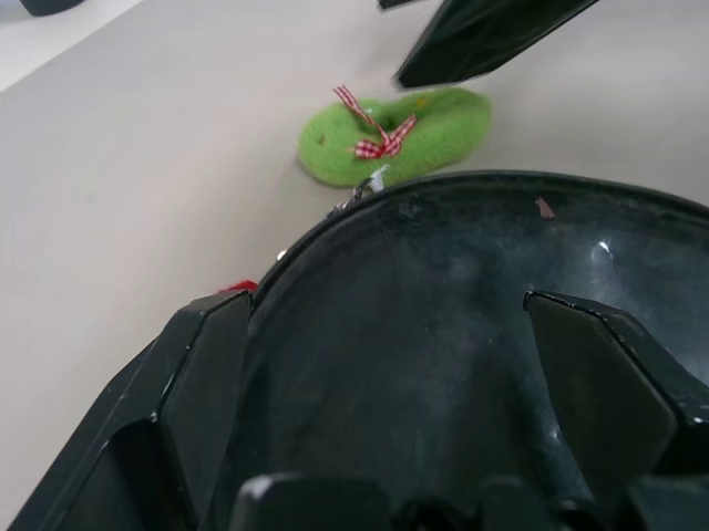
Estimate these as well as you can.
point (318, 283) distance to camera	13 cm.
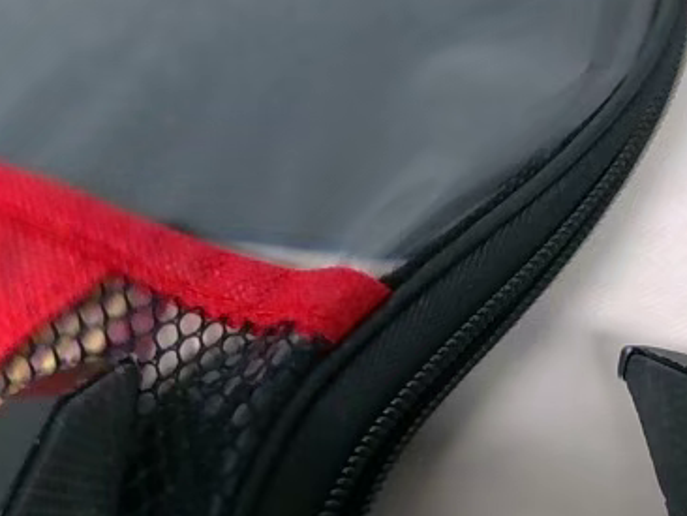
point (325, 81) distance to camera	13 cm.
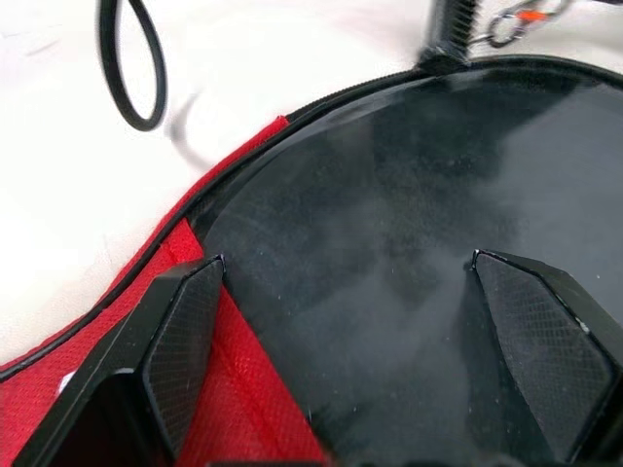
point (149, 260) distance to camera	11 cm.
